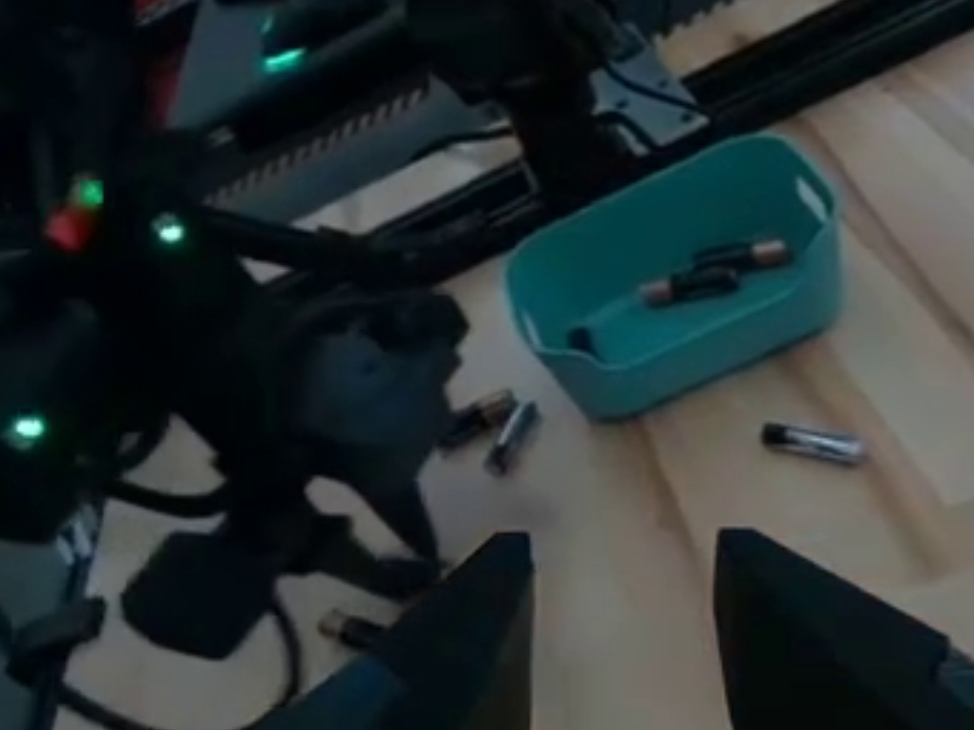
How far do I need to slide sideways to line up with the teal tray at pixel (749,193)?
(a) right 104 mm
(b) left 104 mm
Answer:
a
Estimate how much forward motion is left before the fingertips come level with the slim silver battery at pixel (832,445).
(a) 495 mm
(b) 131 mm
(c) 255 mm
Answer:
c
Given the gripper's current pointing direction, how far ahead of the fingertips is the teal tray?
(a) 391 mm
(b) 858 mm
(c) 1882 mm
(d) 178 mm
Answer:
a
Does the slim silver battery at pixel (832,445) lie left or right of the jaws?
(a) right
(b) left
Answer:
a
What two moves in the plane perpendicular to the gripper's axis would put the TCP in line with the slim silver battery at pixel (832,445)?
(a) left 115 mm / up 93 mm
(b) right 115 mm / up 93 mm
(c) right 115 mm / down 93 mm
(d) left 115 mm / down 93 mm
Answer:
c
